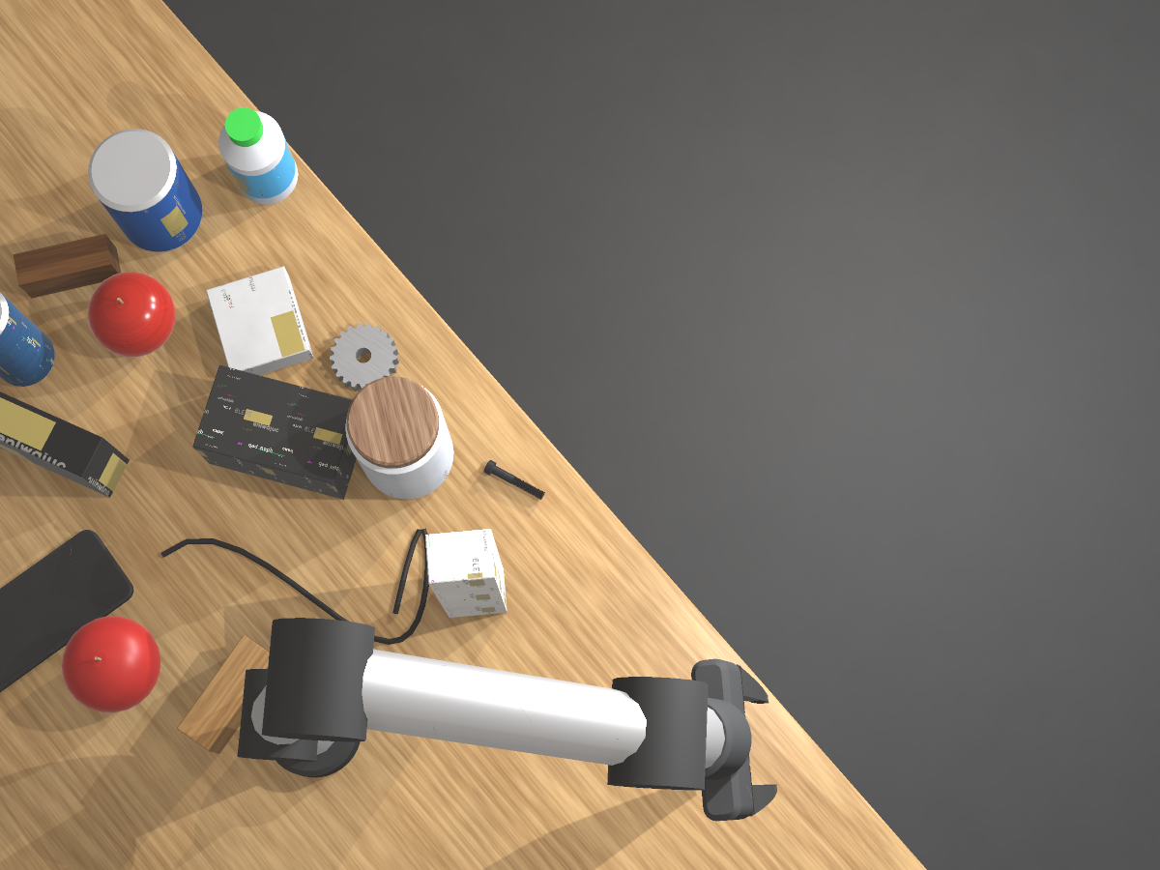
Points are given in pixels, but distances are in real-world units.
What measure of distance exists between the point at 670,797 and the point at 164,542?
0.48 meters

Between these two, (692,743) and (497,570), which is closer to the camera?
(692,743)

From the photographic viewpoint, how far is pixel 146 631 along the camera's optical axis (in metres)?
1.45

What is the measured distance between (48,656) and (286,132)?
42.43 inches

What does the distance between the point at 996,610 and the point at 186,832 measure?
45.48 inches

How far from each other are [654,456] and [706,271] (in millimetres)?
262

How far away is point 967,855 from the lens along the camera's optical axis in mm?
2153

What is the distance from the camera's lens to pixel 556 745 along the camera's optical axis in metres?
1.02

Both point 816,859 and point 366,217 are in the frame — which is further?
point 366,217

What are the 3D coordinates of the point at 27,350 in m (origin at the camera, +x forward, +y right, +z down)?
(1.473, -0.463, -0.071)

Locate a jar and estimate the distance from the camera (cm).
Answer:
[399,437], 139.2 cm

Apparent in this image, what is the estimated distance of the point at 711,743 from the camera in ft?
3.58

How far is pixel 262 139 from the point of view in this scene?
1.48 metres

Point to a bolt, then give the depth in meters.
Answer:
[512, 479], 1.506 meters

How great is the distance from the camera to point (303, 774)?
142.8 centimetres

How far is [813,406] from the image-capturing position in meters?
2.29

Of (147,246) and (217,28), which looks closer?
(147,246)

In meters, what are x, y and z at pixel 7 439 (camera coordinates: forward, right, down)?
(1.438, -0.469, 0.004)

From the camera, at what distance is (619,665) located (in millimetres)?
1479
